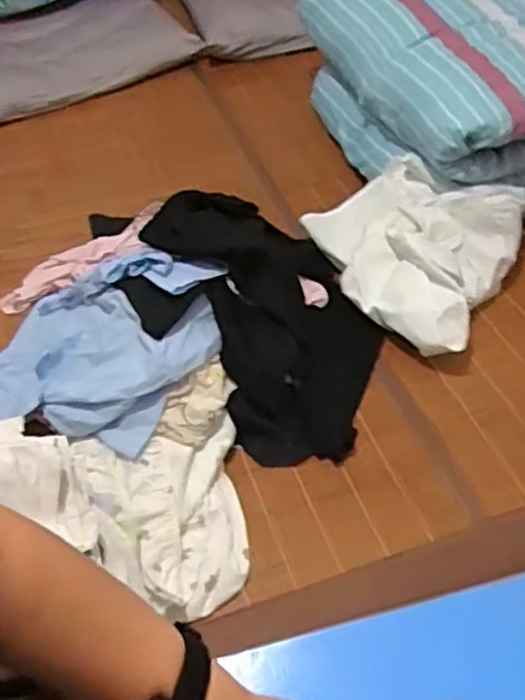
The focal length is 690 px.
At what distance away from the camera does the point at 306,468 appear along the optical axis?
1056 mm

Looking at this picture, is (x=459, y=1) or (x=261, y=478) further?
(x=459, y=1)

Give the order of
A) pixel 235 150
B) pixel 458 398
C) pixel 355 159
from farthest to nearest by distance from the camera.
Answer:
pixel 235 150 > pixel 355 159 > pixel 458 398

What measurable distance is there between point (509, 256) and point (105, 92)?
3.682 ft

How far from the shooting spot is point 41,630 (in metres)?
0.359

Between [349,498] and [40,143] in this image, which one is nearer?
[349,498]

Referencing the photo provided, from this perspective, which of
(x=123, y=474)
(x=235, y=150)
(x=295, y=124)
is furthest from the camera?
(x=295, y=124)

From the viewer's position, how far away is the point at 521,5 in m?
1.385

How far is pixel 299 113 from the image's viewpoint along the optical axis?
1.916 meters

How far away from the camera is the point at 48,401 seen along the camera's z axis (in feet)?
3.464

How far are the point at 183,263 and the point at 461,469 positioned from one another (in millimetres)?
519

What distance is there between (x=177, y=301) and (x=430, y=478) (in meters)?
0.458

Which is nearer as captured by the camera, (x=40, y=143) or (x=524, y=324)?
(x=524, y=324)

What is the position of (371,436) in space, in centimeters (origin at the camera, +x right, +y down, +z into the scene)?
(17.0, 13.5, 112.0)

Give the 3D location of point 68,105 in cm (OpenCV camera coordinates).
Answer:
(-50.4, -63.3, 173.0)

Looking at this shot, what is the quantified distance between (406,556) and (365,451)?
0.177m

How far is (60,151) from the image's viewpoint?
1.636 meters

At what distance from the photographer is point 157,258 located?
1.065m

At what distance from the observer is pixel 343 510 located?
3.298 ft

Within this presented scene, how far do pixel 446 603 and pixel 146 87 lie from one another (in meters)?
1.544

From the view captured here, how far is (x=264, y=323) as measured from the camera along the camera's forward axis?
108.6 cm

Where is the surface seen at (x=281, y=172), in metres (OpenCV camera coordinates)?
(0.053, -0.517, 2.004)

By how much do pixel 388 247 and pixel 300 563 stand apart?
576 millimetres
